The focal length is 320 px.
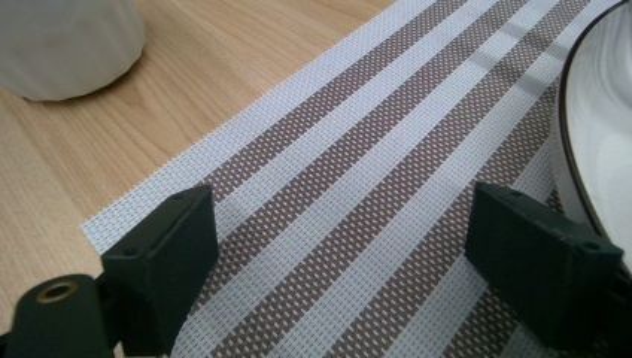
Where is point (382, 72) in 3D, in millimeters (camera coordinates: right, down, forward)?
(29, -47, 140)

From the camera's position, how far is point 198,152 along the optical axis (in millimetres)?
119

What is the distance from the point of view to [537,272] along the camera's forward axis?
0.07 meters

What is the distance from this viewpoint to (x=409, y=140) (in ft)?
0.40

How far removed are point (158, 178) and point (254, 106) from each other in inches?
1.78

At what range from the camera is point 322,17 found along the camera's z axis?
6.26 inches

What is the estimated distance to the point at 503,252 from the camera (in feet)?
0.25

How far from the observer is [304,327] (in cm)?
9.1

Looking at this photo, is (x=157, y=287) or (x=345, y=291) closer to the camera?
(x=157, y=287)

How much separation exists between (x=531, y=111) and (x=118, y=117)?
0.17 m

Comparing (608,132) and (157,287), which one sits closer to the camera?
(157,287)

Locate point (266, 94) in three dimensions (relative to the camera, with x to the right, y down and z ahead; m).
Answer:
(-0.020, -0.035, 0.133)

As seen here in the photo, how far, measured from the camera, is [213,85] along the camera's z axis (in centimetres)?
13.6

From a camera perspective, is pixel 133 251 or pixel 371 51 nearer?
pixel 133 251

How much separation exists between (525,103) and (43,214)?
0.18 metres

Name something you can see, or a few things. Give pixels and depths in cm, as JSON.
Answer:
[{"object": "striped placemat", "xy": [356, 185], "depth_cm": 11.3}]

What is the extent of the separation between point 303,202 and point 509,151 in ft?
0.26

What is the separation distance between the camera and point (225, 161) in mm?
117
